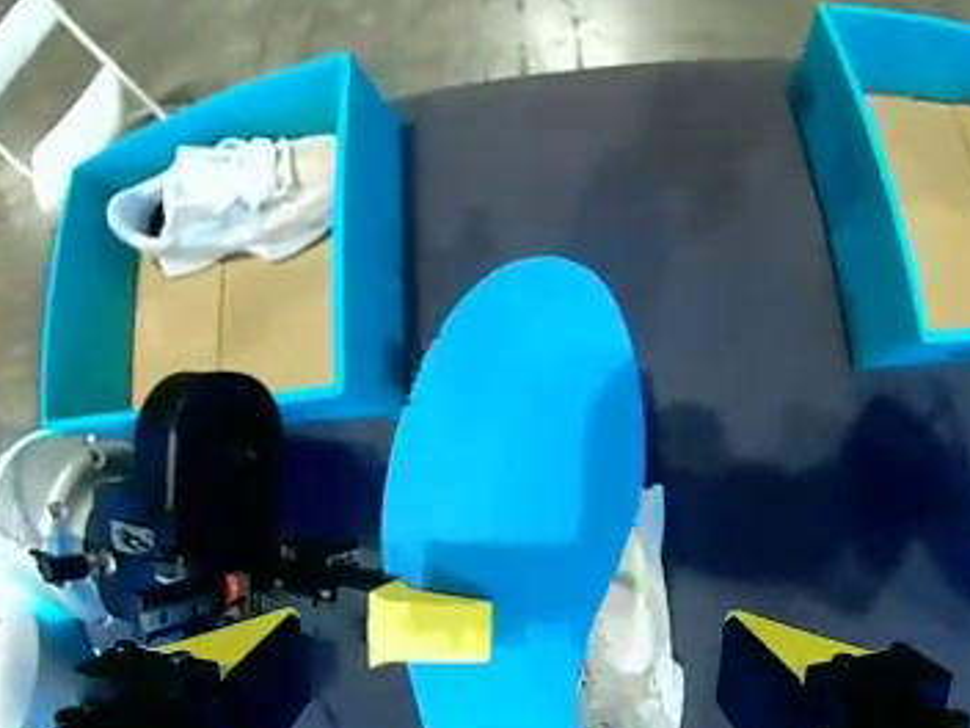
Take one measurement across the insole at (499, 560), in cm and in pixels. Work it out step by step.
True span ≈ 7.9 cm
Endpoints: (382, 540), (610, 580)
Apparent span = √((610 - 382)² + (580 - 540)²) = 231 px
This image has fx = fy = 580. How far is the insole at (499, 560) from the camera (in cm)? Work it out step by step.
Distance from the camera = focal length × true span / apparent span = 580 × 7.9 / 231 = 19.8 cm
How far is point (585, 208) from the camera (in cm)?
51.3
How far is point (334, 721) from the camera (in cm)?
51.9
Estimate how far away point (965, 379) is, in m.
0.440
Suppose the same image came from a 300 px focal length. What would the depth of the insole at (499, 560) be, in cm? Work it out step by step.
Distance from the camera = focal length × true span / apparent span = 300 × 7.9 / 231 = 10.3 cm
